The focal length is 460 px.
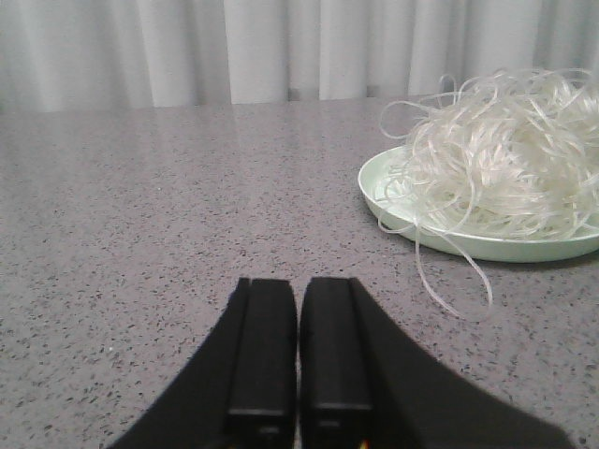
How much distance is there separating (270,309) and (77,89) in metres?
0.732

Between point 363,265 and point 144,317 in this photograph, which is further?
point 363,265

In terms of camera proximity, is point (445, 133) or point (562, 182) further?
point (445, 133)

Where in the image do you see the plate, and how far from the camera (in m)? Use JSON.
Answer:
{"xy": [374, 187], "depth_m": 0.369}

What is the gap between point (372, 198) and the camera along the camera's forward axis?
320mm

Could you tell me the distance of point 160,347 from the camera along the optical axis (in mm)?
224

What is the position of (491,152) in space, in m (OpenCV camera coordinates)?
(0.122, -0.033, 0.295)

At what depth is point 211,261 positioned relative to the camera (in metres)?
0.294

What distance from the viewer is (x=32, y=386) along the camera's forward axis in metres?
0.205

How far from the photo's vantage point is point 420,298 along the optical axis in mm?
249

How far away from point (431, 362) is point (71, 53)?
0.758 metres

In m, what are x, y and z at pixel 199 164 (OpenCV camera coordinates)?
(-0.102, -0.040, 0.465)

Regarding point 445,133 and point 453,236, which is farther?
point 445,133

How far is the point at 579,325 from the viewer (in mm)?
225

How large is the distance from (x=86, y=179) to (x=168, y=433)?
0.427m

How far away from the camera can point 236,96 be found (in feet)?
2.320

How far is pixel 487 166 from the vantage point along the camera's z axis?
0.295 metres

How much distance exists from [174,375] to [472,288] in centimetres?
16.2
